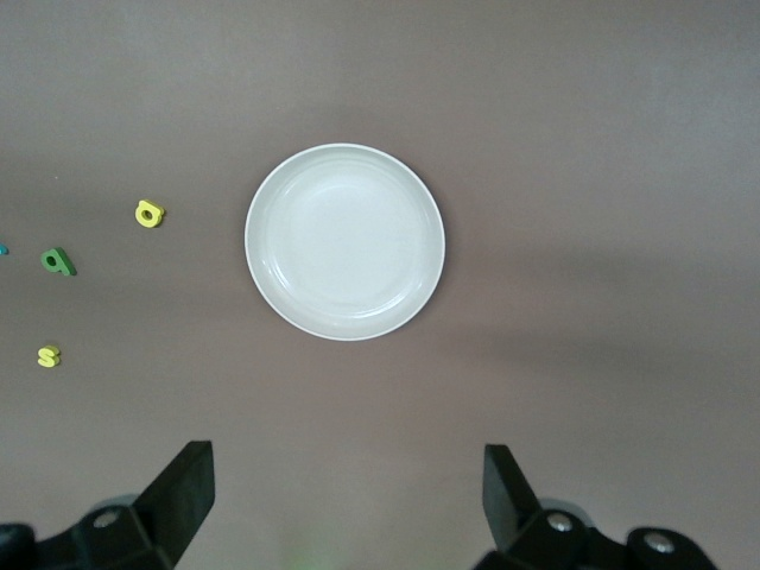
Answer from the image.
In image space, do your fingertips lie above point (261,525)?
Yes.
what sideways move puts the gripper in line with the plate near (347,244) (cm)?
2.3 cm to the left, roughly.
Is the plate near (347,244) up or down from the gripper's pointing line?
Shift up.
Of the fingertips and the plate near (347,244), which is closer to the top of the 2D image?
The plate near (347,244) is closer to the top edge than the fingertips.
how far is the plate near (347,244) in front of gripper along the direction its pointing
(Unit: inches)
Close to 12.5 in.
